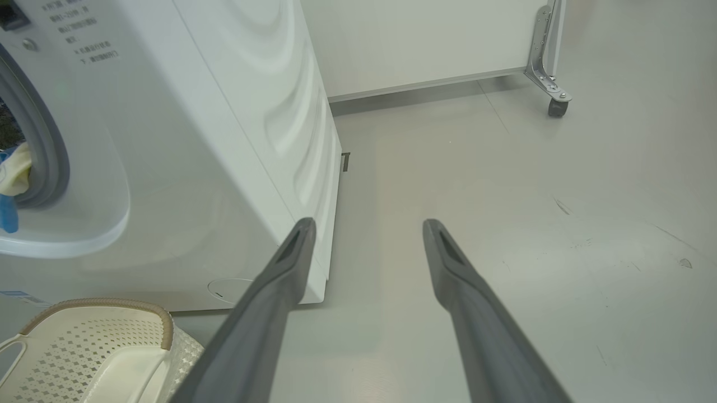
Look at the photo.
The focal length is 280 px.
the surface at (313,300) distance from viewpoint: 18 inches
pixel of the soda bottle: not in this picture
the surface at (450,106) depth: 34 inches
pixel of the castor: (557,106)
